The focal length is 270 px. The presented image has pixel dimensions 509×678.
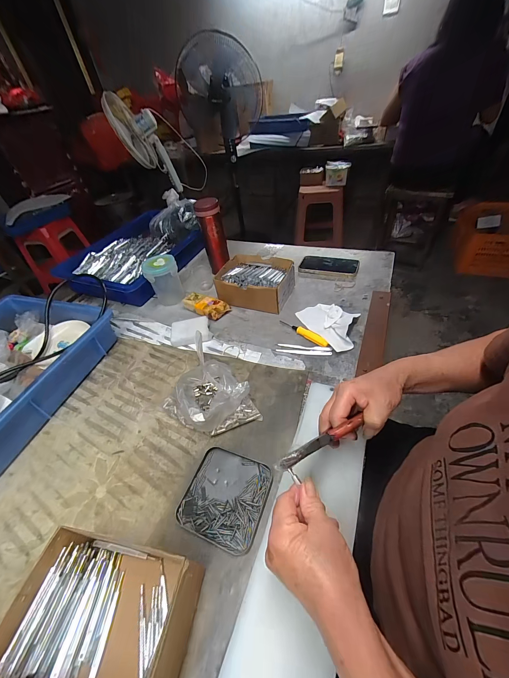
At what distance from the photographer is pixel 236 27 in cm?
99.3

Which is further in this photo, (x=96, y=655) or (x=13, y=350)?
(x=13, y=350)

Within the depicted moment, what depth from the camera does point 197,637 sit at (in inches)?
10.11

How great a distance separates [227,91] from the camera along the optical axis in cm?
123.0

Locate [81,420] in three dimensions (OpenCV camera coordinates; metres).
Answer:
(-0.293, 0.139, 0.450)

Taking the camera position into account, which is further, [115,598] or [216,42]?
[216,42]

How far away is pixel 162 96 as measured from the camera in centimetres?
181.1

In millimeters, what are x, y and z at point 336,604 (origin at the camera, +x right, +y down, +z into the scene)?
(60, 193, 192)

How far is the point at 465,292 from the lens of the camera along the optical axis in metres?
1.36

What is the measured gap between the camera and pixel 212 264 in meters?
0.79

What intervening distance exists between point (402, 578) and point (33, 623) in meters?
0.35

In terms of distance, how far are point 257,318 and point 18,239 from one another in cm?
176.9

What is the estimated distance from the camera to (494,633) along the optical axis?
158 mm

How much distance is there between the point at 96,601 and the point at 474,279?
181.0 centimetres

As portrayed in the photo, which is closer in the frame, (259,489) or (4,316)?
(259,489)

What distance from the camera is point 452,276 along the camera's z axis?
1.40m

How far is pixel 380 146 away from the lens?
4.602 feet

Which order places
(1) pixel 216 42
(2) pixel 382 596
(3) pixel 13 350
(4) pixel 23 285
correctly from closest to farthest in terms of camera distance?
(2) pixel 382 596, (3) pixel 13 350, (1) pixel 216 42, (4) pixel 23 285

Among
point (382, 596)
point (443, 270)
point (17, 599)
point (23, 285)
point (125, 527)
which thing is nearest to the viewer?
point (17, 599)

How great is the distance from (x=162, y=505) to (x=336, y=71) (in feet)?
6.58

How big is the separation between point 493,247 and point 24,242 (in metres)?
2.56

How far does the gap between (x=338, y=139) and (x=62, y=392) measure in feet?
5.49

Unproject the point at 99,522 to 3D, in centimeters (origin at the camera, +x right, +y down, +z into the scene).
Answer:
(-19.8, 23.4, 33.7)
